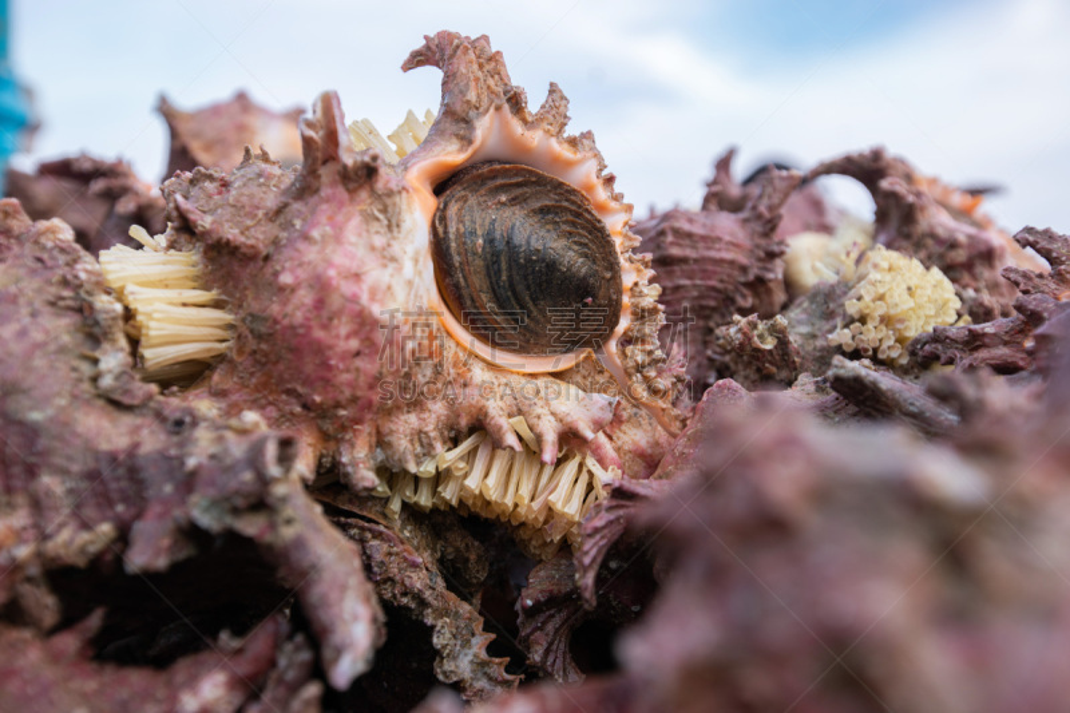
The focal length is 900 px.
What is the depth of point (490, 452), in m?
0.15
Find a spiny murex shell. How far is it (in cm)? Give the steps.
Location: (385, 297)
Edges: (169, 209), (674, 385)
Size in pixels = √((674 − 169)² + (385 − 209)²) = 535 px
Real size ≈ 8.4 cm
Depth = focal length × real size ÷ size in pixels = 900 × 8.4 ÷ 535 = 14.1 cm
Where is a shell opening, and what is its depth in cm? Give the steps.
Location: (550, 163)
Edges: (486, 118), (622, 385)
Size in pixels = √((622 − 486)² + (385 − 118)²) = 300 px
Real size ≈ 5.4 cm
Depth = focal length × real size ÷ size in pixels = 900 × 5.4 ÷ 300 = 16.2 cm
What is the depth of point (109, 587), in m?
0.12
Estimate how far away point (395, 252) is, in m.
0.14
